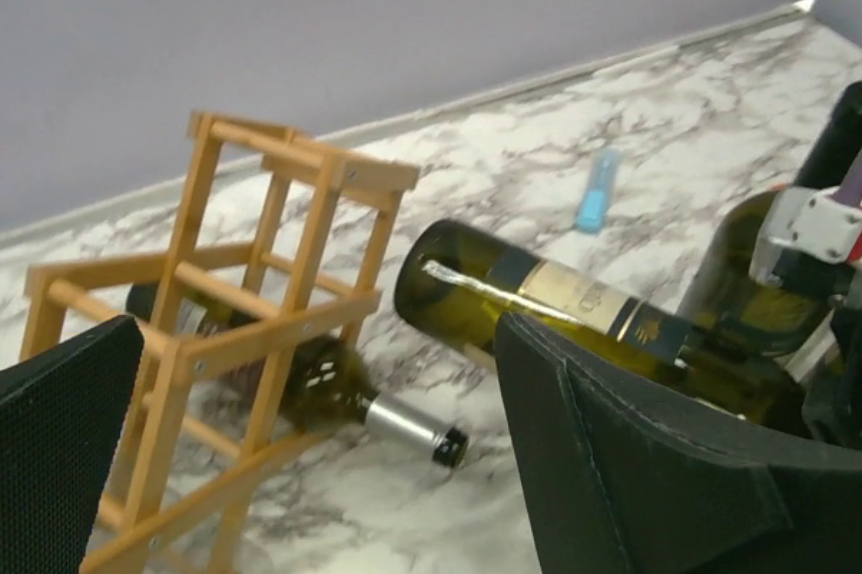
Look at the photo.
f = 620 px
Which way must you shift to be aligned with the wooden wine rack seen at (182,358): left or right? left
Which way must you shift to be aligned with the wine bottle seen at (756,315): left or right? right
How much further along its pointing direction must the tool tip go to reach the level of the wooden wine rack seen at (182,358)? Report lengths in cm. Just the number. 7.6
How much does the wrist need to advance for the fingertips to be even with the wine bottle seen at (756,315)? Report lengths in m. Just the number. 0.123
